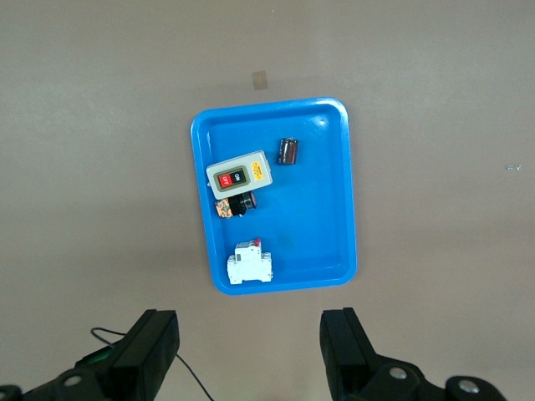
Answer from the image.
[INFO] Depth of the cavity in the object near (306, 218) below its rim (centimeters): 3
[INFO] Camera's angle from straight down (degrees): 10
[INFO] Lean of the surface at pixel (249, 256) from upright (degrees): 86
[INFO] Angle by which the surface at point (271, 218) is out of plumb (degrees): 90
